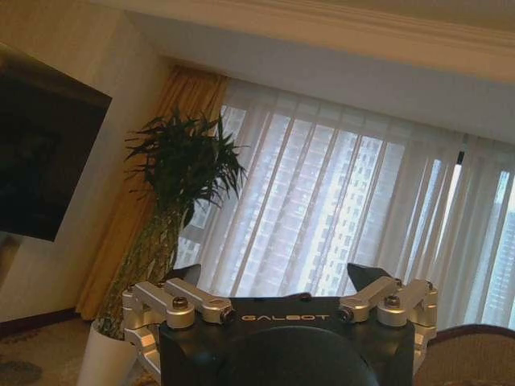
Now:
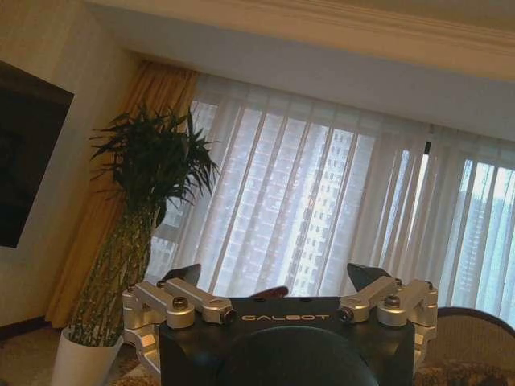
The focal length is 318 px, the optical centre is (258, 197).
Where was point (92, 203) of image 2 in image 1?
[123, 201]
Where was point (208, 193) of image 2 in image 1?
[234, 196]
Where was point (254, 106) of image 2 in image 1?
[283, 112]
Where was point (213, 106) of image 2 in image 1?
[242, 111]
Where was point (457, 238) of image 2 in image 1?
[490, 253]
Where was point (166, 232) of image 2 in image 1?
[193, 233]
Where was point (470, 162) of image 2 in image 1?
[506, 174]
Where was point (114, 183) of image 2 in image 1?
[146, 184]
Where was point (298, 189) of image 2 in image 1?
[323, 195]
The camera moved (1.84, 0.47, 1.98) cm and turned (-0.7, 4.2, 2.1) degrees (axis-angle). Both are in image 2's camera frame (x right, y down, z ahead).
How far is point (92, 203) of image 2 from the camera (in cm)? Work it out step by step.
Match in image 1: (123, 201)
Lens distortion: small
Corrected for the turn = (123, 201) rotated by (0.7, -4.2, -2.1) degrees = (95, 203)
Disparity in x = 95 - 92 = 3 px, too small to triangulate
Depth by eye ≈ 252.0 cm
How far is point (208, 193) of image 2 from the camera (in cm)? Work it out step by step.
Match in image 1: (234, 196)
Lens distortion: small
Corrected for the turn = (234, 196) rotated by (0.7, -4.2, -2.1) degrees = (210, 193)
Disparity in x = 210 - 208 = 2 px, too small to triangulate
Depth by eye ≈ 259.1 cm
